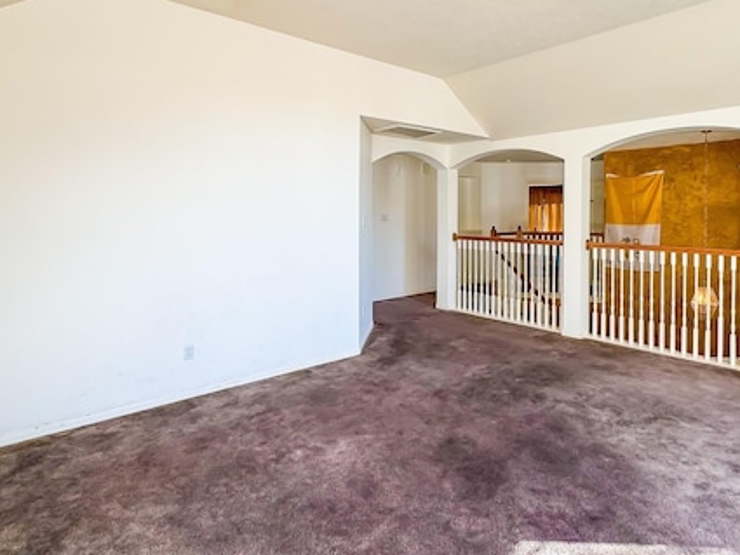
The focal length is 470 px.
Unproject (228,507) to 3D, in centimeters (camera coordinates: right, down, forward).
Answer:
(-66, 108, 235)

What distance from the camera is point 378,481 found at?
252cm

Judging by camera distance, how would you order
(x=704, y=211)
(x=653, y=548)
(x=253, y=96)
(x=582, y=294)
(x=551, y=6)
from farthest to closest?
(x=704, y=211) > (x=582, y=294) > (x=253, y=96) > (x=551, y=6) > (x=653, y=548)

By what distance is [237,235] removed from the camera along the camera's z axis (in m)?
3.90

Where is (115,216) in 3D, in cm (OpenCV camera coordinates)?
(-173, -43, 333)

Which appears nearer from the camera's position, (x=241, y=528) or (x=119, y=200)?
(x=241, y=528)

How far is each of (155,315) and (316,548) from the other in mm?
2198

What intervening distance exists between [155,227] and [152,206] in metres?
0.15

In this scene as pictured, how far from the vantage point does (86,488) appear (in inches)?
101

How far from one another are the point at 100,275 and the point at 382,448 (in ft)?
7.22

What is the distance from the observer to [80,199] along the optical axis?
319cm

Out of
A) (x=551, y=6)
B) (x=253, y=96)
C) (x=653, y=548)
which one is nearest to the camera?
(x=653, y=548)

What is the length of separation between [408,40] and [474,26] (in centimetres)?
63

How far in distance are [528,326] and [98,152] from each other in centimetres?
497

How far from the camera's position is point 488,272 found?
21.5 feet

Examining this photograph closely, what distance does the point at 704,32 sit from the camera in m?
3.28

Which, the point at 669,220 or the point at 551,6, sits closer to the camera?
the point at 551,6

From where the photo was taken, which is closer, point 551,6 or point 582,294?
point 551,6

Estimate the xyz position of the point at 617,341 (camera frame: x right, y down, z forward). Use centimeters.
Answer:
(275, 70, 508)

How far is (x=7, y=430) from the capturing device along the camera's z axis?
3.07m

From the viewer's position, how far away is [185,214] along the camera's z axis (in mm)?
3623

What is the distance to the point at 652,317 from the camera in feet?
15.6

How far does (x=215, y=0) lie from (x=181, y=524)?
131 inches
